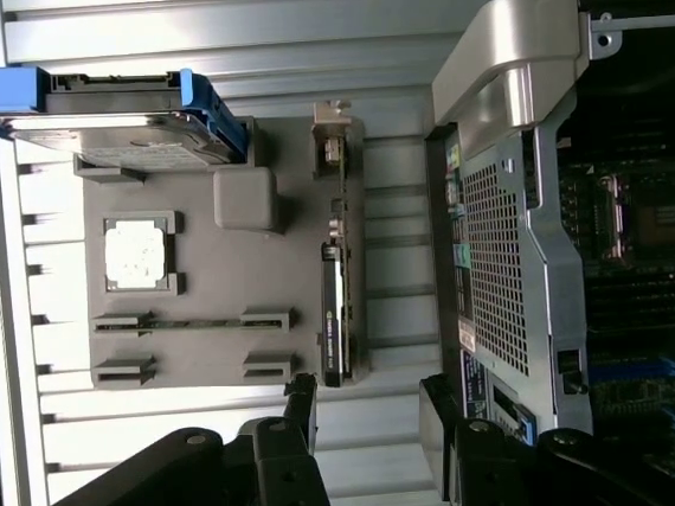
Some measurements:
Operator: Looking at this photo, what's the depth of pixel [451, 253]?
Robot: 35.1 cm or so.
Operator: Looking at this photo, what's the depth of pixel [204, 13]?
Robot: 36.8 cm or so.
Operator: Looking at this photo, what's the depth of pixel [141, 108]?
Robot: 21.4 cm or so.
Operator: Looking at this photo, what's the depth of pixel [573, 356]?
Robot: 20.4 cm or so.
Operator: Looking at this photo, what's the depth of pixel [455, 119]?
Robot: 30.1 cm or so.
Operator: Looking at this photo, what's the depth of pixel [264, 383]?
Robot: 35.4 cm or so.
